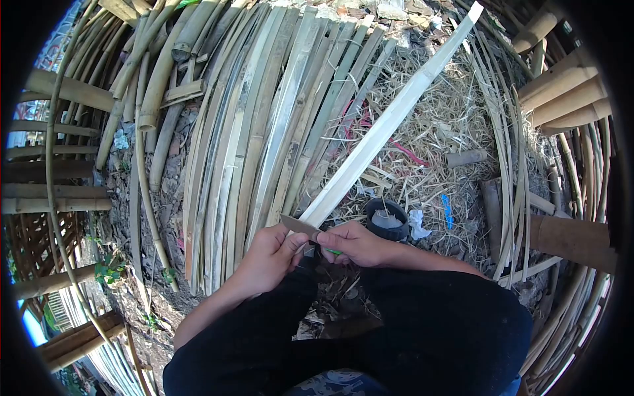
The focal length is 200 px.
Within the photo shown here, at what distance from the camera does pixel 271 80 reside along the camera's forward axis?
0.46 m

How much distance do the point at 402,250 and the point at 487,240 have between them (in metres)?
0.43

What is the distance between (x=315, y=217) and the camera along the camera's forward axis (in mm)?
282

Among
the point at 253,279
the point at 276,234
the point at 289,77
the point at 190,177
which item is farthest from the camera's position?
the point at 190,177

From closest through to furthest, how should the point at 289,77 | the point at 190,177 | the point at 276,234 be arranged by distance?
1. the point at 276,234
2. the point at 289,77
3. the point at 190,177

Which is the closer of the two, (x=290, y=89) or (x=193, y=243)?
(x=290, y=89)

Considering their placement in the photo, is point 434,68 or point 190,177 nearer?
point 434,68

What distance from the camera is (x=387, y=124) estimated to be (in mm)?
259

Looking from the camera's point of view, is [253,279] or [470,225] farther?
[470,225]

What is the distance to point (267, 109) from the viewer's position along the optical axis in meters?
0.47

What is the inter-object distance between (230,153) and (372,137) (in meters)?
0.37

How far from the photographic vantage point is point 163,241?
2.053 ft

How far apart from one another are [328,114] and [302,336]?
0.67 m

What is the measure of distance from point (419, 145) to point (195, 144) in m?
0.61

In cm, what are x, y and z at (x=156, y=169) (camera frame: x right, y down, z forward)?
(-55.5, -11.8, 55.2)

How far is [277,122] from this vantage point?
1.533 ft

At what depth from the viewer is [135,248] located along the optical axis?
2.124 feet

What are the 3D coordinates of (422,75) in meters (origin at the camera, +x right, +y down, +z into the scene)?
(0.172, -0.202, 0.242)

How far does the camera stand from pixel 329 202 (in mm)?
279

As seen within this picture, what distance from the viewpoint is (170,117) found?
534 mm

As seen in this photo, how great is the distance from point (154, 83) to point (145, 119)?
0.416 feet

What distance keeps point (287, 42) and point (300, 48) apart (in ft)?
0.22

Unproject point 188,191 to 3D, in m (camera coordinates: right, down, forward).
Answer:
(-0.374, -0.034, 0.525)
